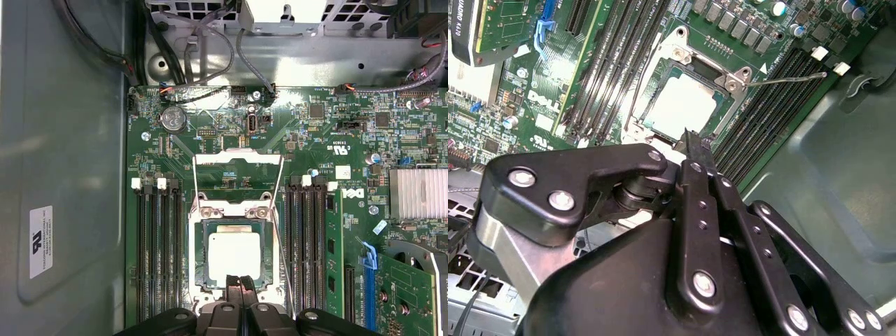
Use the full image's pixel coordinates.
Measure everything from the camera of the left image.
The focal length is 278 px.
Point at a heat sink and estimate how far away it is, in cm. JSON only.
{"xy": [418, 193], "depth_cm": 23.0}
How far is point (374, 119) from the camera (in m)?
0.241
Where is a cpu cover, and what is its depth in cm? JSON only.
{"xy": [238, 153], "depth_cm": 18.1}
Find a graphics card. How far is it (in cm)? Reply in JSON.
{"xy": [414, 293], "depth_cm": 17.9}
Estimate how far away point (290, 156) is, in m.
0.237
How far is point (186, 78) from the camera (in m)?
0.255
